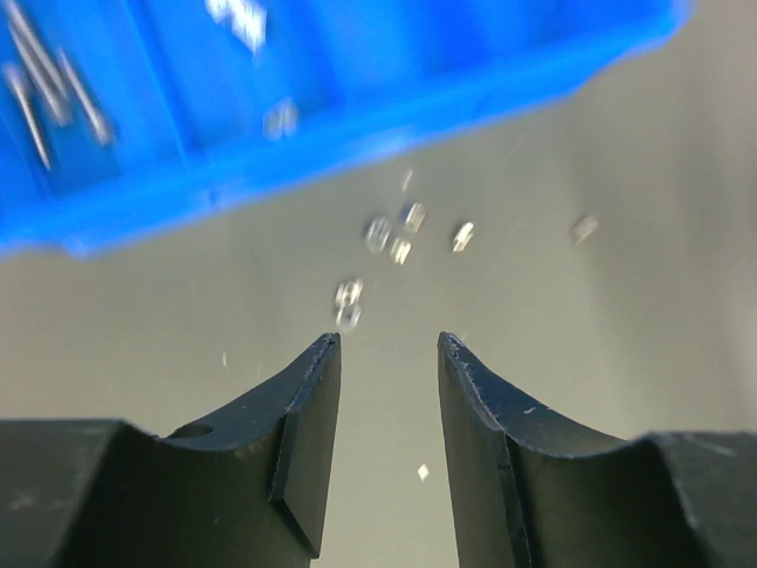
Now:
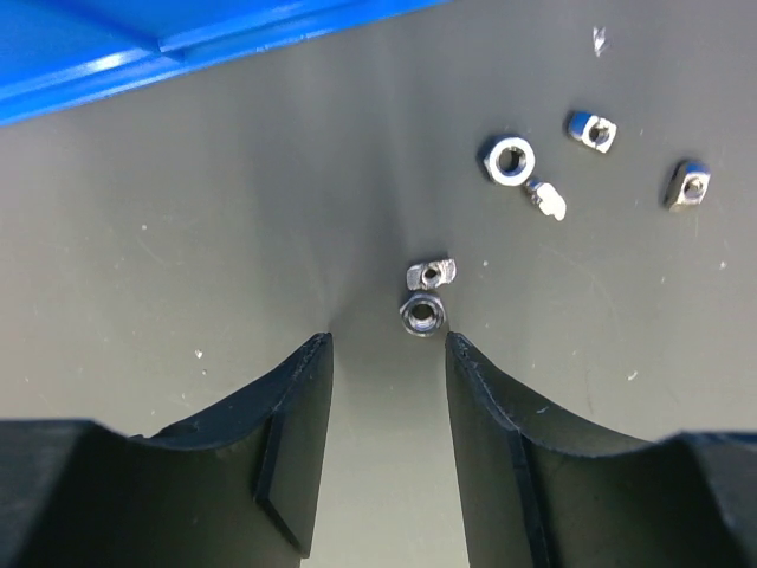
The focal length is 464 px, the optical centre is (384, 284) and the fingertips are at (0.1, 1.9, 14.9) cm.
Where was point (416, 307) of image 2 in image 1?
[347, 311]
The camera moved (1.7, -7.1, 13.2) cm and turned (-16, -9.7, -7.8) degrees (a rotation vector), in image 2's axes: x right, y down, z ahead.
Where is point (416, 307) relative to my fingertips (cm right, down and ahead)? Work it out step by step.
In image 1: (347, 311)
Lens distortion: small
Without the rotation = (347, 311) rotated by (16, 9.7, 7.8) degrees = (432, 180)
Shift in y = 180 - 307 = -127 px
Pixels from centre = 180 - 284 = -104 px
Depth = (focal length * move down - pixels from centre * move ahead) / shift = (464 * (-7.1) - (-104) * 13.2) / (-127) = (-3294.4 - (-1372.8)) / (-127) = -1921.6 / (-127) = 15.1 cm
Right of the camera = (x - centre x) * depth / focal length = (416 - 384) * 15.1 / 464 = 1.0 cm
Down from the camera = (y - centre y) * depth / focal length = (307 - 284) * 15.1 / 464 = 0.7 cm
From the fingertips = (right, down, depth) - fingertips = (1.0, 0.7, 15.1) - (0.1, 1.9, 14.9) = (0.9, -1.2, 0.2) cm
Would closing now pinch that exact spot? maybe
